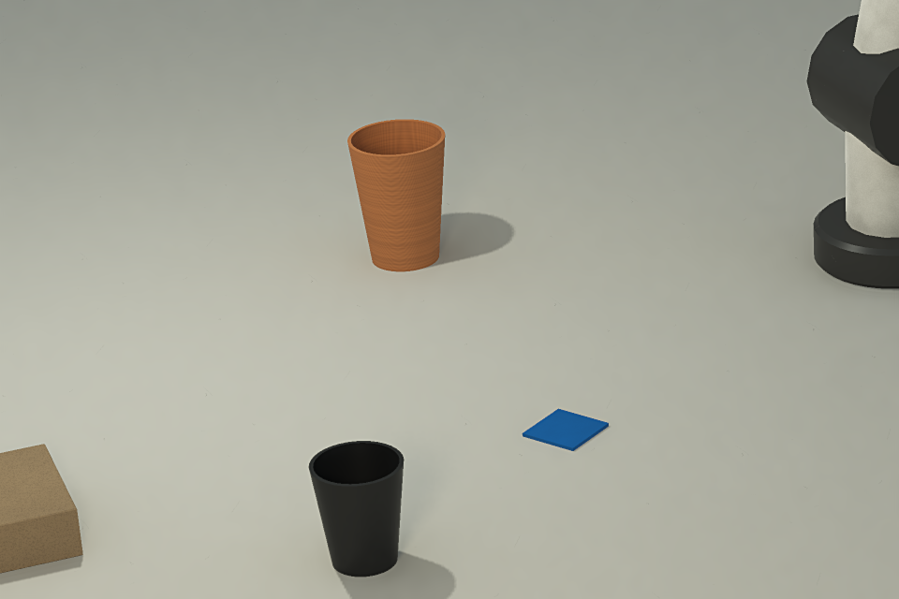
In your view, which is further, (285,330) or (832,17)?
(832,17)

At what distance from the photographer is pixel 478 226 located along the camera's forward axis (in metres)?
2.574

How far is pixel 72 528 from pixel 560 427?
376mm

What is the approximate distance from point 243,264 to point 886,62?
0.574 meters

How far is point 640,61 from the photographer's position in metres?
2.911

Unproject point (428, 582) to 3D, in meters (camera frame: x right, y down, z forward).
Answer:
(-0.014, 0.193, 2.031)

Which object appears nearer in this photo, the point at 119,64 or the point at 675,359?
the point at 675,359

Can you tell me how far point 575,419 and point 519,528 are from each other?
161 mm

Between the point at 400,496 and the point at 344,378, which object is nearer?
the point at 400,496

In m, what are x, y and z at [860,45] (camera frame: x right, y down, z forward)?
(0.326, -0.202, 2.370)

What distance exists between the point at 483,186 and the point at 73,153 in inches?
16.03

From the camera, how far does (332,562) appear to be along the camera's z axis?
6.741 ft

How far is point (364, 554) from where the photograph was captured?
203.3cm

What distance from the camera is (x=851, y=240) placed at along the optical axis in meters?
2.412

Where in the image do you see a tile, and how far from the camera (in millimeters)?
(566, 430), 2214 millimeters

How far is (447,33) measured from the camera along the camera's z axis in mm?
3020

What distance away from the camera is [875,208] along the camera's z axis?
94.71 inches

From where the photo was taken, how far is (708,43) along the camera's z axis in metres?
2.944
